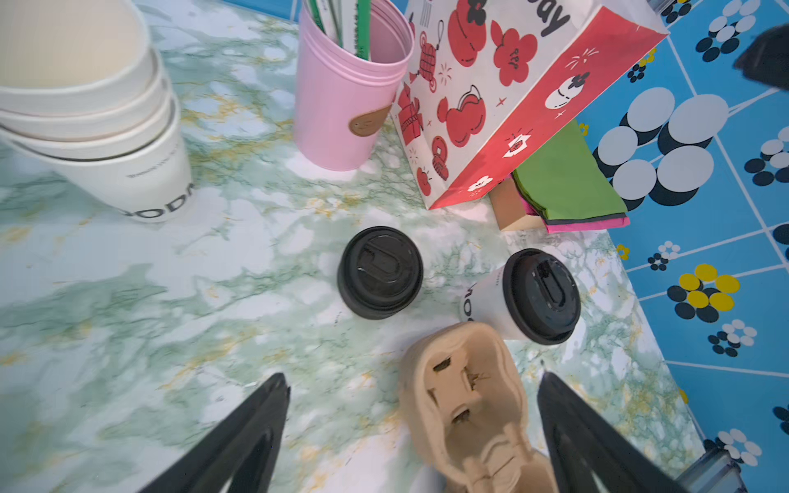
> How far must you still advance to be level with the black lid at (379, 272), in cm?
16.7
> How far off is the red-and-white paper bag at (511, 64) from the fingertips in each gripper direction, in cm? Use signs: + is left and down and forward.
(-8.7, -9.8, 20.5)
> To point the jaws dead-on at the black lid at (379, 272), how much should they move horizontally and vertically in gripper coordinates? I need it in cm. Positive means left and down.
(2.9, 7.3)
